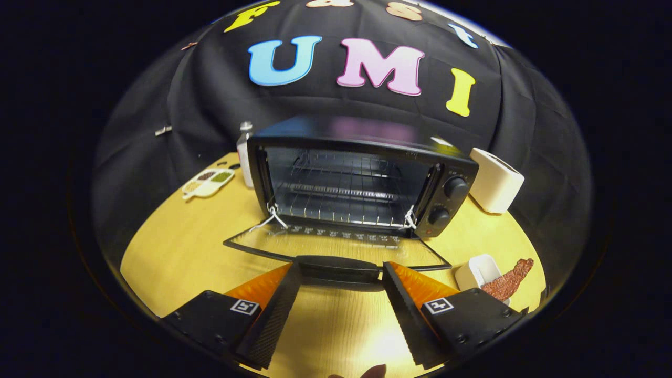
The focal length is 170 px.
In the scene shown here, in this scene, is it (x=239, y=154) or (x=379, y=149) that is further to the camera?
(x=239, y=154)

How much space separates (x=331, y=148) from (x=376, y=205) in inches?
7.47

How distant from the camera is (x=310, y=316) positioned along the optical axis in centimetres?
17.8

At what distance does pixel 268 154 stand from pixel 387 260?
0.273 meters

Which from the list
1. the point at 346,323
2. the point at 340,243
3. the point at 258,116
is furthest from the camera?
the point at 258,116

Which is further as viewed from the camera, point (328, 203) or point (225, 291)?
point (328, 203)

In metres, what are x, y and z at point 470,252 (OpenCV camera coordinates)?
(0.280, 0.140, 0.275)

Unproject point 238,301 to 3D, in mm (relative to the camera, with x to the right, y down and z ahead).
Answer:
(-56, 66, 63)

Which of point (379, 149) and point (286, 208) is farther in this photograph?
point (286, 208)

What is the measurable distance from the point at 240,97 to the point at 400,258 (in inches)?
34.14

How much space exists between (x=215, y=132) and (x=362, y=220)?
0.823m

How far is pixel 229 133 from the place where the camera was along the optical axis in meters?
0.631

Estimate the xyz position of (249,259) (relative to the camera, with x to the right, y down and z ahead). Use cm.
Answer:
(-15.7, 12.4, 24.4)

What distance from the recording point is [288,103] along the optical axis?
0.588 metres

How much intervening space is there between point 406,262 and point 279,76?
81.8cm

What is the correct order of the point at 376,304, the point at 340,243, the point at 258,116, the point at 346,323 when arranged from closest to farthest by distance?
the point at 346,323 → the point at 376,304 → the point at 340,243 → the point at 258,116

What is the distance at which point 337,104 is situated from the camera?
1.965 ft

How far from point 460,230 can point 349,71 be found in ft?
2.381

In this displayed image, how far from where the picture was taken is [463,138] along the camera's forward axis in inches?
26.09

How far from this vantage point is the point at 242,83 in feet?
1.607

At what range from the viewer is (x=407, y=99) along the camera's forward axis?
0.571m

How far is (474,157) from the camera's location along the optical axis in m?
0.440

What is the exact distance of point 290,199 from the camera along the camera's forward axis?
347 mm
